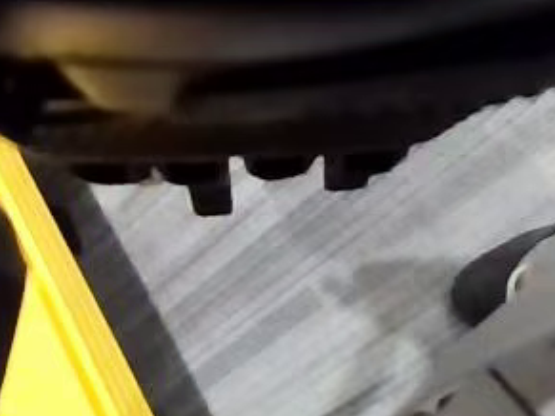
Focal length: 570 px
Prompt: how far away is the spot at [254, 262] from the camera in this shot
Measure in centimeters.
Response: I'd estimate 67.8 cm.

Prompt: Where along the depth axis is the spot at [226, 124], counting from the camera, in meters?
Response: 0.066 m or so.

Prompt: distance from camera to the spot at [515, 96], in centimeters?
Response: About 7.1 cm.

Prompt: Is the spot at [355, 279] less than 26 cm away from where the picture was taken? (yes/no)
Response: no

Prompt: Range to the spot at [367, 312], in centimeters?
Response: It's 62.9 cm away.

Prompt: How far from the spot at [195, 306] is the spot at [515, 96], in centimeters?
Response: Approximately 65.3 cm.

